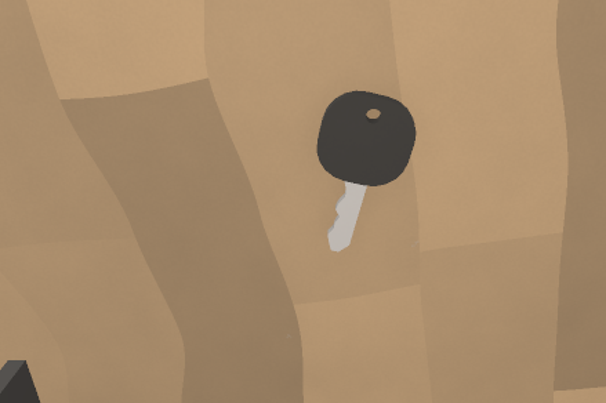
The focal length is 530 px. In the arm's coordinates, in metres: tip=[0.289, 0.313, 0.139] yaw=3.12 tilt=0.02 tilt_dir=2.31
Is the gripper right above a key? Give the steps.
Key: pixel (362, 152)
Spot straight below the gripper: (349, 209)
Offset right in the image ≈ 0.004 m
Offset up in the image ≈ 0.018 m
Image right, in the arm's axes = (cos(yaw), sin(yaw)) = (cos(3.12), sin(3.12)) = (-1.000, 0.022)
Image up, in the arm's axes = (-sin(yaw), cos(yaw)) = (-0.022, -1.000)
Move = offset right × image right + offset up × image up = 0.004 × (-1.000, 0.022) + 0.018 × (-0.022, -1.000) = (-0.004, -0.018) m
Goal = tip + move = (0.289, 0.313) + (-0.004, -0.018) = (0.285, 0.295) m
Distance to move = √((-0.004)² + (-0.018)²) = 0.018 m
Lined up (within 0.02 m)? 0.018 < 0.02, so yes
